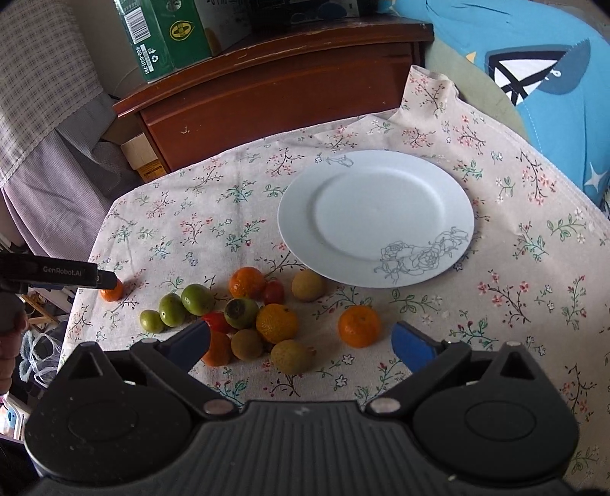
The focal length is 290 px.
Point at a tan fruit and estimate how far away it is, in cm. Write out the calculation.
Location: (308, 285)
Endpoints: (293, 279), (323, 294)
Size in pixels = √((323 − 293)² + (294 − 279)²) = 34 px
Real size ≈ 2.9 cm
Distance = focal length × real size / size in pixels = 290 × 2.9 / 34 = 24.7 cm
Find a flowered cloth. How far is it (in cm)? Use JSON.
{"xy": [528, 281], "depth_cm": 20.3}
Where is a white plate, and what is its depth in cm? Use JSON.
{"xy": [371, 218], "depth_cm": 28.6}
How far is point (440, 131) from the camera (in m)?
0.349
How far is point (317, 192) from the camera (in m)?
0.321
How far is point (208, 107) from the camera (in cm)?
37.3
